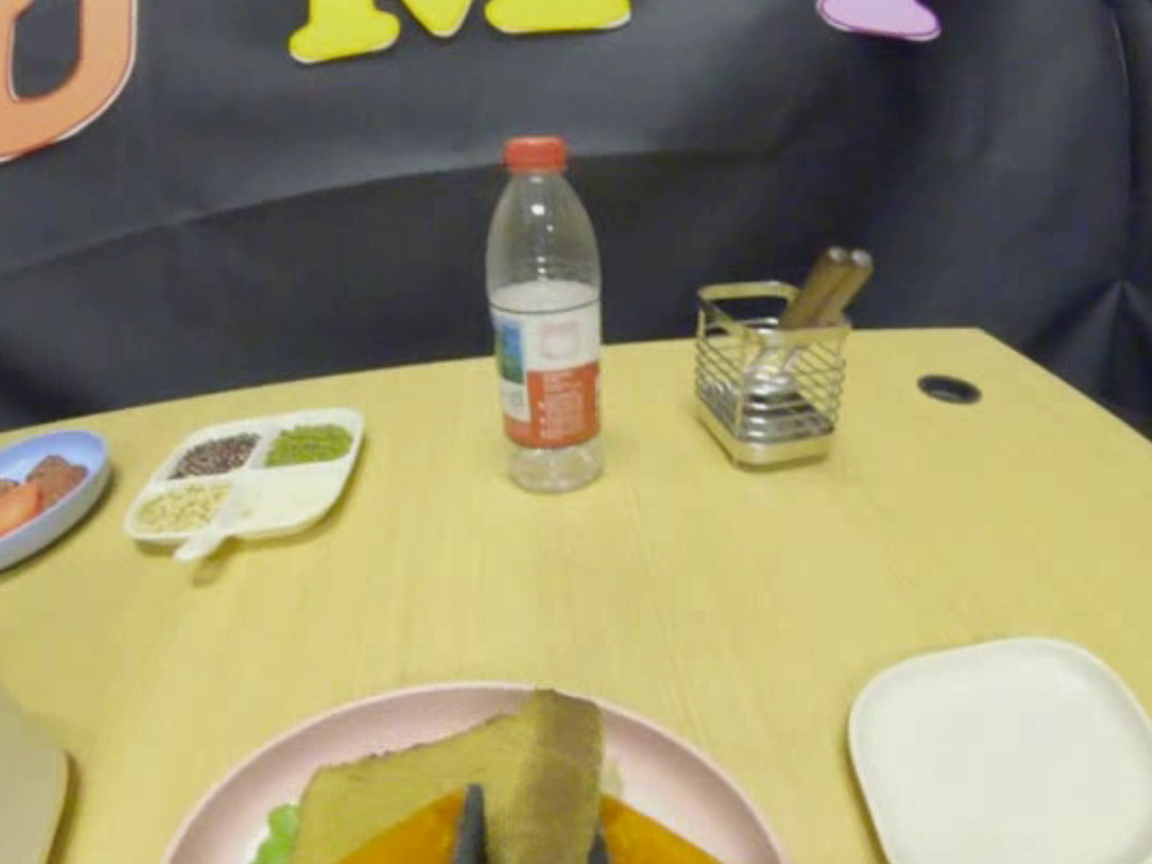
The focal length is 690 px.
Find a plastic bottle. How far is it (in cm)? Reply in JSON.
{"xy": [542, 228], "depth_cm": 33.3}
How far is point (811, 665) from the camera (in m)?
0.285
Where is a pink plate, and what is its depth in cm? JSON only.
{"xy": [284, 761], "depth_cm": 22.8}
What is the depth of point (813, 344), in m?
0.380
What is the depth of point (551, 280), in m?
0.347
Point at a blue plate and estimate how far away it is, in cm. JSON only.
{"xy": [74, 443], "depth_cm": 50.3}
